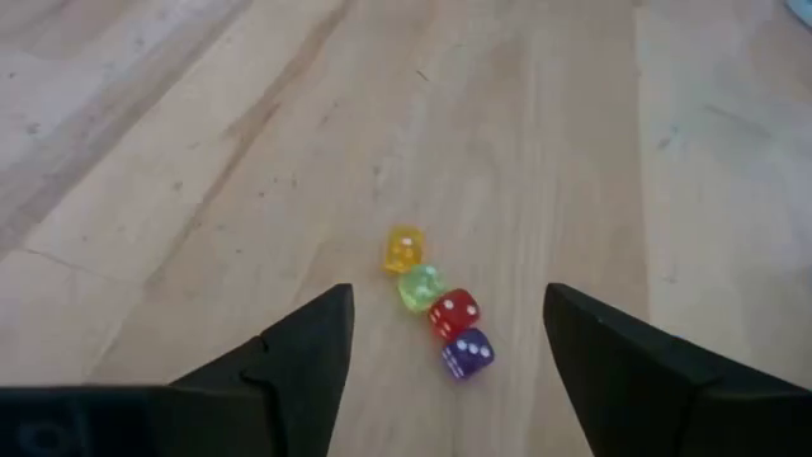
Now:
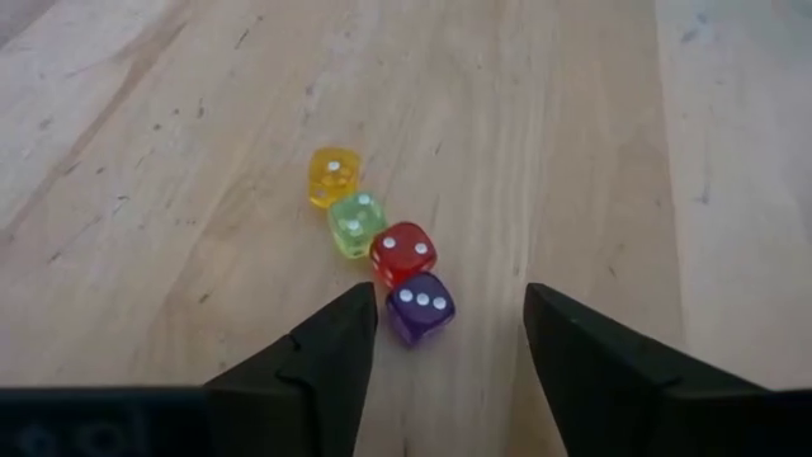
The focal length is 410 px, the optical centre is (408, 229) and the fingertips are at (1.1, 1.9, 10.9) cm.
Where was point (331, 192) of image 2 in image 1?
[404, 262]
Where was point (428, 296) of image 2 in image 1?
[476, 346]
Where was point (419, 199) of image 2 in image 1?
[463, 268]
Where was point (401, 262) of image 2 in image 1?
[456, 319]
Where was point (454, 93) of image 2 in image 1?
[488, 179]
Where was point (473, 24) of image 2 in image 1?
[502, 122]
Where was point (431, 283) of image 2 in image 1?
[477, 335]
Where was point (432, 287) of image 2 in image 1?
[478, 339]
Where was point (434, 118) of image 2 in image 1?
[473, 201]
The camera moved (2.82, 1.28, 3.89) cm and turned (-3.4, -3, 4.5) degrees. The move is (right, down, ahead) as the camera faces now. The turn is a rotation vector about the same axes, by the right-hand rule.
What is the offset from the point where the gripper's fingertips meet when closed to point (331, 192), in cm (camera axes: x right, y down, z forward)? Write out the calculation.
Match in image 1: (404, 262)
Lens distortion: small
Corrected for the turn = (404, 262) rotated by (3.4, 3, -4.5) degrees = (427, 237)
Shift in x = 427 - 331 = 96 px
Pixels from centre = 427 - 408 = 19 px
Depth = (focal length * move right - pixels from centre * move ahead) / shift = (410 * 2.82 - 19 * 3.89) / 96 = (1156.2 - 73.91) / 96 = 1082.29 / 96 = 11.3 cm
Right of the camera = (x - centre x) * depth / focal length = (331 - 408) * 11.3 / 410 = -2.1 cm
Down from the camera = (y - centre y) * depth / focal length = (192 - 229) * 11.3 / 410 = -1.0 cm
From the fingertips = (right, down, depth) - fingertips = (-2.1, -1.0, 11.3) - (1.1, 1.9, 10.9) = (-3.2, -2.9, 0.4) cm
Would the fingertips close on that exact spot? no
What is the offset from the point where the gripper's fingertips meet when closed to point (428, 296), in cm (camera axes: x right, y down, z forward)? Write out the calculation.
Match in image 1: (476, 346)
Lens distortion: small
Corrected for the turn = (476, 346) rotated by (3.4, 3, -4.5) degrees = (505, 315)
Shift in x = 505 - 428 = 77 px
Pixels from centre = 505 - 408 = 97 px
Depth = (focal length * move right - pixels from centre * move ahead) / shift = (410 * 2.82 - 97 * 3.89) / 77 = (1156.2 - 377.33) / 77 = 778.87 / 77 = 10.1 cm
Right of the camera = (x - centre x) * depth / focal length = (428 - 408) * 10.1 / 410 = 0.5 cm
Down from the camera = (y - centre y) * depth / focal length = (296 - 229) * 10.1 / 410 = 1.7 cm
From the fingertips = (right, down, depth) - fingertips = (0.5, 1.7, 10.1) - (1.1, 1.9, 10.9) = (-0.6, -0.2, -0.8) cm
Would the fingertips close on that exact spot? yes
